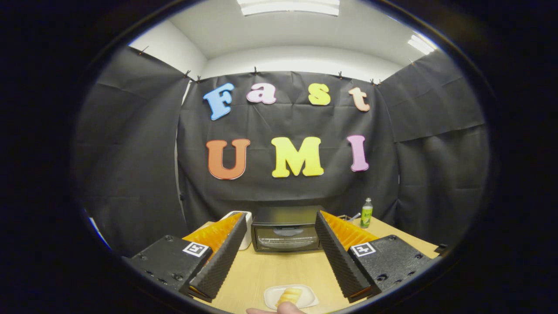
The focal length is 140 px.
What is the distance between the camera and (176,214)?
26.28 inches

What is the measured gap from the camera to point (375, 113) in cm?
97.2

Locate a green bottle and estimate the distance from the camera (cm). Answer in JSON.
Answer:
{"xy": [366, 213], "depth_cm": 59.4}

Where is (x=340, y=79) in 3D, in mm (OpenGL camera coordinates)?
(563, 890, -1066)

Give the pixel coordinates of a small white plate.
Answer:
[270,298]

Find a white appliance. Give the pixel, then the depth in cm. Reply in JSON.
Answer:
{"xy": [247, 239], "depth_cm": 49.3}

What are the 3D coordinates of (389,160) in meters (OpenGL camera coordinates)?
(0.868, -0.015, -0.903)

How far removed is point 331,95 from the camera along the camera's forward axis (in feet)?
3.354

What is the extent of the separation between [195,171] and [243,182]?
35.5 cm

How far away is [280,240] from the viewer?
45.6 centimetres

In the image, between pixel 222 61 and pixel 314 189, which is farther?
pixel 222 61

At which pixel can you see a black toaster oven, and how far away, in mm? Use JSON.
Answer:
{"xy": [286, 230], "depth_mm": 454}

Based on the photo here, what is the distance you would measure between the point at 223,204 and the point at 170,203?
39.2 centimetres

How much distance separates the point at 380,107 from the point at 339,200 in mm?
1027

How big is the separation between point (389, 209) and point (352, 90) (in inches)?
48.90

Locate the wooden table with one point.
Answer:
(283, 272)

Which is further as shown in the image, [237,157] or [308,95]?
[308,95]

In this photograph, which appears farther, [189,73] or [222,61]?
[222,61]

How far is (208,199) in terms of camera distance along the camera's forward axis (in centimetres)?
79.9

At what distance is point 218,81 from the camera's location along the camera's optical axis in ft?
3.072

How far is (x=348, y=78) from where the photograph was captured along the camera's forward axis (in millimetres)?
1070

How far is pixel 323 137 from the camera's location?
0.961 m
